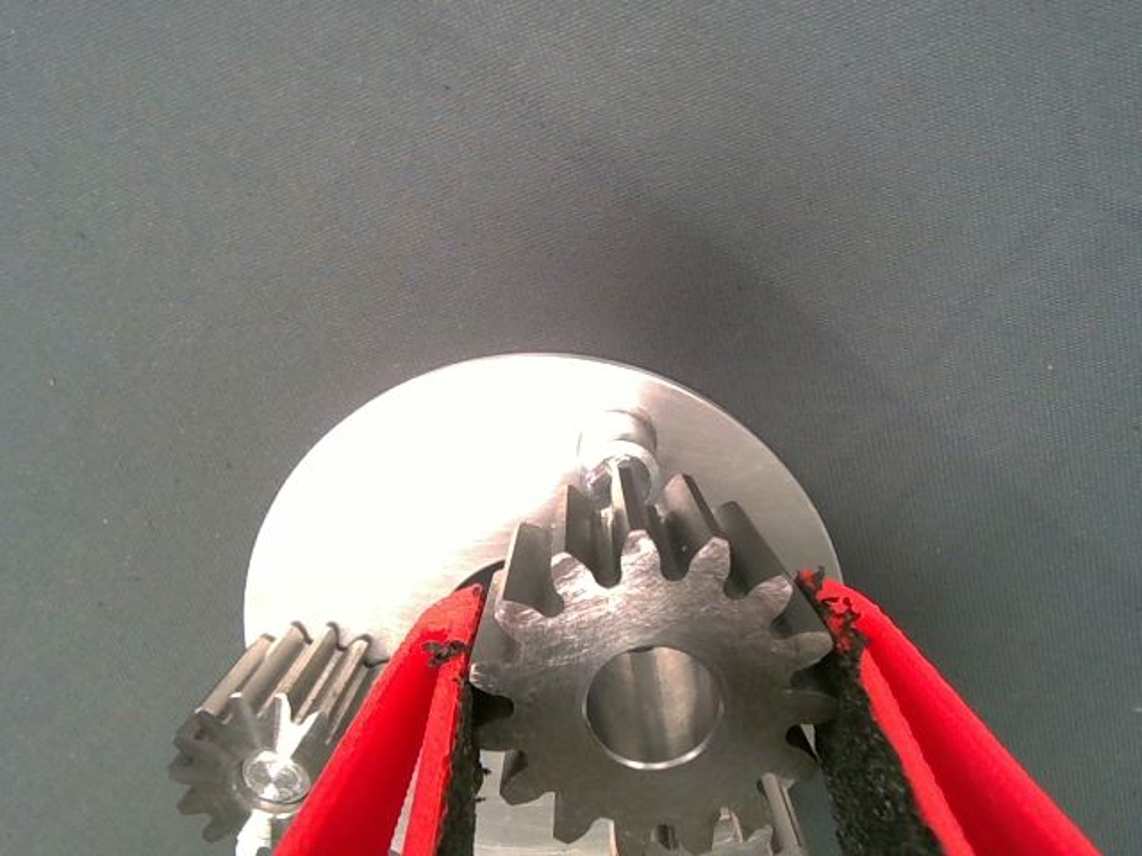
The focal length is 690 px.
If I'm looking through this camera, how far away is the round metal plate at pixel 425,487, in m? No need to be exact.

0.15 m

